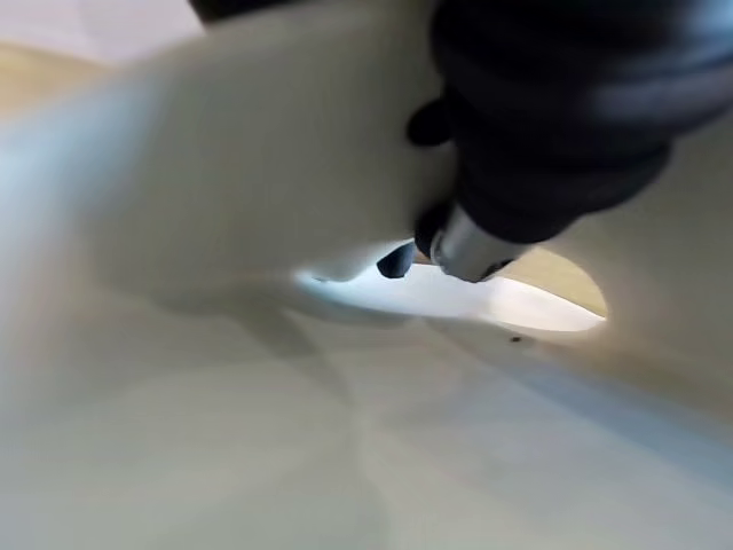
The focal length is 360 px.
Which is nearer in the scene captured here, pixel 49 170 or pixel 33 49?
pixel 49 170

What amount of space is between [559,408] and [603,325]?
2.08 inches

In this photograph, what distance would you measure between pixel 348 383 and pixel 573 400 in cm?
7.6

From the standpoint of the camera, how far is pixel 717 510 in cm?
8.4

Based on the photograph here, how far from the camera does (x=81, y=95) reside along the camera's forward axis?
86mm

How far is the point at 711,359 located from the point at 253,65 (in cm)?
15.8

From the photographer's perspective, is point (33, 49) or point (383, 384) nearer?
point (383, 384)

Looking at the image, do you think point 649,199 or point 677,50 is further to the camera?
point 649,199

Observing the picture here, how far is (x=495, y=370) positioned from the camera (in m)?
0.131

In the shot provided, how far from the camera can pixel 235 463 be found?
0.085 m

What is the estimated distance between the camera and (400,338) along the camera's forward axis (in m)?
0.142

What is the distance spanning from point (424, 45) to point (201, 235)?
0.089 metres

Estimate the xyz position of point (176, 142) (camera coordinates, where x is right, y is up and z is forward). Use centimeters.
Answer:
(-5.2, 4.0, 9.4)

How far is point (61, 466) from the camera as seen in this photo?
0.078 metres

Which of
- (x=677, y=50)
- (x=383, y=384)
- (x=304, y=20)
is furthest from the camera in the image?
(x=383, y=384)

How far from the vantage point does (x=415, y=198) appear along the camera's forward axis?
111 mm

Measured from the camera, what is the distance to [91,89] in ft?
0.282

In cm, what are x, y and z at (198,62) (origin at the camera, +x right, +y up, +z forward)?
(-3.9, 5.1, 7.9)

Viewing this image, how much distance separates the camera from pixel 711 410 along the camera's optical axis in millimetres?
119

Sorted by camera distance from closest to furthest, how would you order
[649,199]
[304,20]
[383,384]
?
[304,20] < [649,199] < [383,384]

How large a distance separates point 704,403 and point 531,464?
0.251 ft

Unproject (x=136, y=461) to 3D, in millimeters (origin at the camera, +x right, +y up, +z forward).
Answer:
(-54, -38, 82)

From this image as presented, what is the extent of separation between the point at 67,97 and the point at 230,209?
0.045 m
